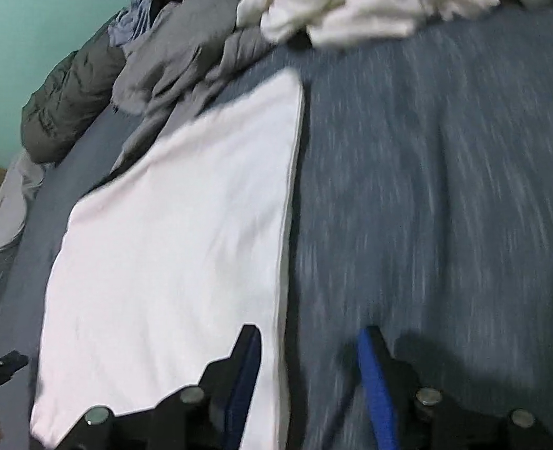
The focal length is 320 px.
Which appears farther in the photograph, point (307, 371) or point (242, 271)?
point (242, 271)

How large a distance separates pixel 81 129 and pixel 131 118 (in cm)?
44.1

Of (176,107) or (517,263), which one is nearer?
(517,263)

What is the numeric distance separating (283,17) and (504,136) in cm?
24.7

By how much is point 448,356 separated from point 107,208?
42.5 cm

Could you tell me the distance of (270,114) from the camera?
26.4 centimetres

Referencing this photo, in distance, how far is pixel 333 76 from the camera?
10.18 inches

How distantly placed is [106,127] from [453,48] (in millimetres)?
744

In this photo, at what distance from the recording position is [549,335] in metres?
0.096

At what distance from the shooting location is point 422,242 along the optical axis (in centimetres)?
15.6

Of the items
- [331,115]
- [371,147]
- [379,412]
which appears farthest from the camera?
[331,115]

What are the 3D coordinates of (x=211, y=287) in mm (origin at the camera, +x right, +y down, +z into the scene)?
(-45, 42, 217)

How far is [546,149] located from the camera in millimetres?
127

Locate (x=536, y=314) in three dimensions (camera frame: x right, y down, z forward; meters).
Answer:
(0.113, 0.037, 0.104)

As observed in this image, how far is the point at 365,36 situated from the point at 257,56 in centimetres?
15.5

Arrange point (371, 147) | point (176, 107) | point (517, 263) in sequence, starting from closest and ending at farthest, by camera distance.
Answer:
point (517, 263)
point (371, 147)
point (176, 107)

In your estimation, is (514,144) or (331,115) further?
(331,115)

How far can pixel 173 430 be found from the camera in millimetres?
60

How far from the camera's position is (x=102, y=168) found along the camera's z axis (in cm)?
54.3

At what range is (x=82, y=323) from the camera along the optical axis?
33.9 centimetres

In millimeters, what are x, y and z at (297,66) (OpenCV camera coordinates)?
(17, -163, 303)

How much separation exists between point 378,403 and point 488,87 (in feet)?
0.652

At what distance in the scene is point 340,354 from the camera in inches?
6.12
